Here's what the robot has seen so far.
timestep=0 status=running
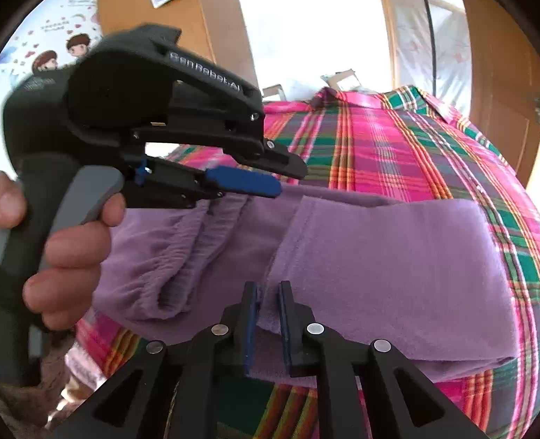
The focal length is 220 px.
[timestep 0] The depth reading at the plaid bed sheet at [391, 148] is 0.286 meters.
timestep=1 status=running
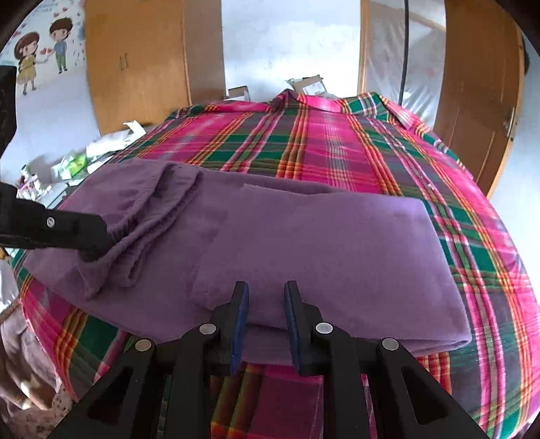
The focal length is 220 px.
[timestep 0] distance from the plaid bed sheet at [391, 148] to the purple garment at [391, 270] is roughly 0.246 meters
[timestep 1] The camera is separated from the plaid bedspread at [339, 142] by 0.349 meters.
